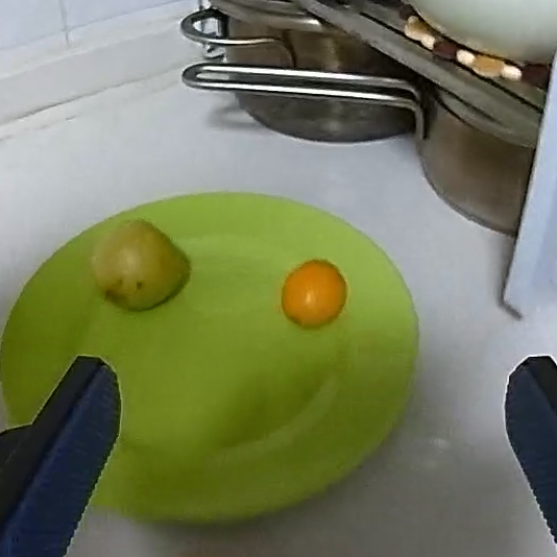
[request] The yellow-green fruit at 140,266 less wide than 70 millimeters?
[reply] yes
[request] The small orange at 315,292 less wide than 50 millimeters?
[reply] yes
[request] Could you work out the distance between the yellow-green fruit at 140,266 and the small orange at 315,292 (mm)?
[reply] roughly 92 millimeters
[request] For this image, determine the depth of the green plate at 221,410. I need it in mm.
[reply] roughly 297 millimeters
